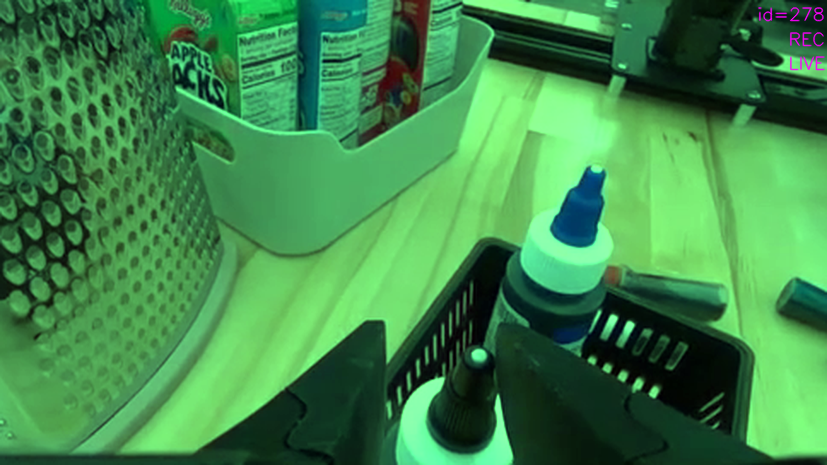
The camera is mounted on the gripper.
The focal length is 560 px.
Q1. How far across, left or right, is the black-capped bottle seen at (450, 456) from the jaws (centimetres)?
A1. Right: 0.2 cm.

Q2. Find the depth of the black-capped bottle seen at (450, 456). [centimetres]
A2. 12.0 cm.

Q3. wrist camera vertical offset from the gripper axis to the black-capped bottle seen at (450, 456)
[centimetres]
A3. Down: 2.7 cm.

